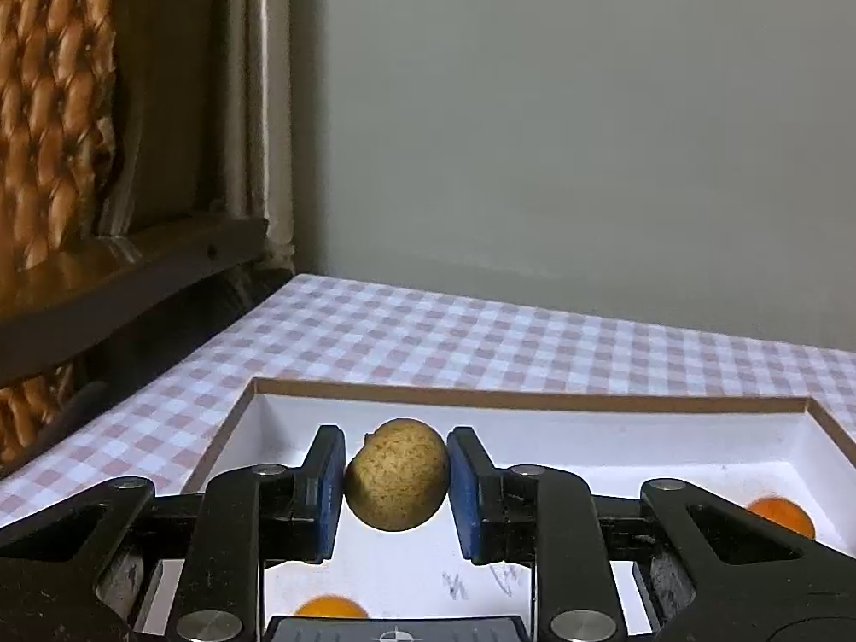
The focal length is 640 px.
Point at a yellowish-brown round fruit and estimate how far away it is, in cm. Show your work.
Pixel: (398, 475)
Edges: (368, 525), (431, 428)
Size in pixels = sqrt((431 - 368)**2 + (525 - 428)**2) = 116 px
Actual size ~ 2.5 cm
Distance from the camera = focal length * actual size / size in pixels = 640 * 2.5 / 116 = 13.8 cm
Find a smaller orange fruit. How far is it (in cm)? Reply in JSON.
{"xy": [328, 602], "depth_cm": 21.0}
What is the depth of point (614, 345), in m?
0.502
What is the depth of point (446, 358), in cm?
48.4
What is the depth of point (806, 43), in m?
0.457
